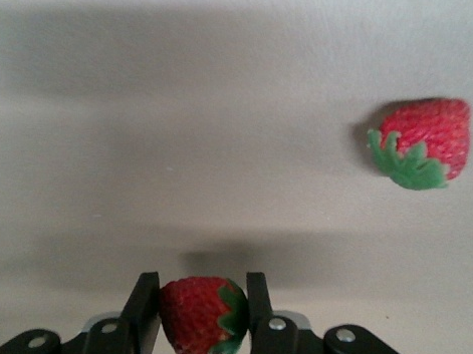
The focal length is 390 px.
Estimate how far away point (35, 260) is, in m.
0.173
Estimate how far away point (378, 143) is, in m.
0.136
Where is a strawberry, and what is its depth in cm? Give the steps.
Position in the image: (419, 145)
Opposite edges: (419, 101), (419, 189)
Apparent size = 189 - 101 = 88 px
Actual size: about 3.0 cm
Depth = focal length * actual size / apparent size = 390 * 3.0 / 88 = 13.3 cm
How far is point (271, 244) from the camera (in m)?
0.168
